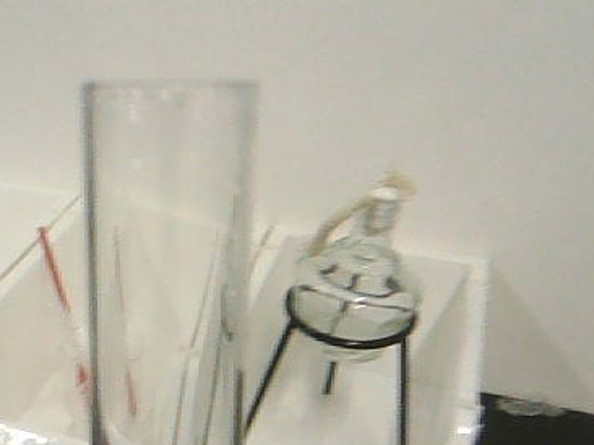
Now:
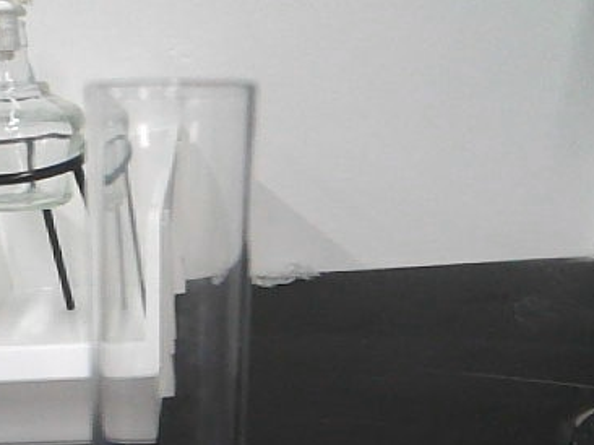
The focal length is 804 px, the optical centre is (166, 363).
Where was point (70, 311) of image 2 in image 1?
[328, 394]
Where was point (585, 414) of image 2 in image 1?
out of view
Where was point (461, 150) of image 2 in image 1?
out of view
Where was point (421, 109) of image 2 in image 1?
out of view
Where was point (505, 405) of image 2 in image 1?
out of view
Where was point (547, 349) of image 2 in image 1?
out of view
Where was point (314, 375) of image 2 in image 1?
out of view
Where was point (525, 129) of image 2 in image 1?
out of view
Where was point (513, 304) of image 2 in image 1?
out of view
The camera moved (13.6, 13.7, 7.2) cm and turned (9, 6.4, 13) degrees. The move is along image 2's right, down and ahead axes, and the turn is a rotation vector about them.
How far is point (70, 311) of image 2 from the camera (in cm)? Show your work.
Match in image 1: (328, 394)
Lens distortion: small
Without the rotation = (328, 394) rotated by (-9, -6.4, -13) degrees = (256, 492)
Shift in x = 256 - 70 = 186 px
Pixels from centre = 256 - 166 = 90 px
Depth = (focal length * move right - pixels from centre * move ahead) / shift = (804 * 13.6 - 90 * 7.2) / 186 = (10934.4 - 648) / 186 = 10286.4 / 186 = 55.3 cm
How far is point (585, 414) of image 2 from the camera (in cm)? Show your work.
Match in image 1: out of view, so can't triangulate
Depth ~ 39.3 cm
